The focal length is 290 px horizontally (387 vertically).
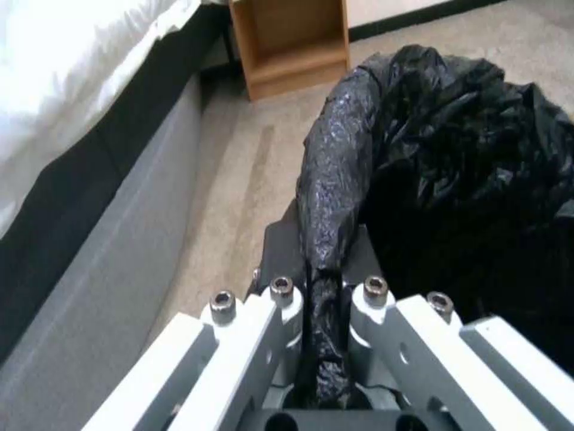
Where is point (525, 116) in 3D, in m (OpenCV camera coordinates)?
(0.143, -0.045, 0.172)

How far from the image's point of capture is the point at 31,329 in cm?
35.4

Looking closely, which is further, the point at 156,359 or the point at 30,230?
the point at 30,230

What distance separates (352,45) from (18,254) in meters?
1.28

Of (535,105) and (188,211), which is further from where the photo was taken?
(188,211)

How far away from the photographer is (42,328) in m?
0.36

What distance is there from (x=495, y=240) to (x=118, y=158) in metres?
0.57

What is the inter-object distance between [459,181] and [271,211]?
0.54m

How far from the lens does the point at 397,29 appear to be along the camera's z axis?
1270 millimetres

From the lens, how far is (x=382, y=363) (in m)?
0.09

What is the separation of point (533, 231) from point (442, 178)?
0.08 meters

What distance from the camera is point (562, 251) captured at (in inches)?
7.26

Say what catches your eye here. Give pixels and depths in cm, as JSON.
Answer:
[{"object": "trash bin", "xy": [454, 149], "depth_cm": 17.2}]

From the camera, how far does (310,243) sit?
100mm

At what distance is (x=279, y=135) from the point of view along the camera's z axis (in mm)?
925

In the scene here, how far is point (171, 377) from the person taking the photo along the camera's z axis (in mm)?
68

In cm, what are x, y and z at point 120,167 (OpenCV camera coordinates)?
(-31.2, -6.8, 53.9)

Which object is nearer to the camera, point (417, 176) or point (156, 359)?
point (156, 359)
